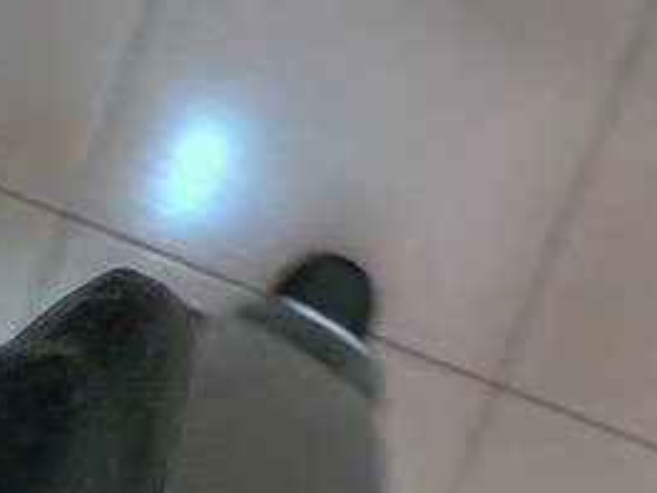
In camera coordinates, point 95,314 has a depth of 8.8 centimeters.
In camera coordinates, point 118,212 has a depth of 64.5 centimeters.
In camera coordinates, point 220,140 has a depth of 64.1 centimeters.
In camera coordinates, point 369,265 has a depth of 64.8 centimeters.
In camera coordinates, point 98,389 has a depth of 7.7 centimeters.
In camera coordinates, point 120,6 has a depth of 63.4 centimeters.
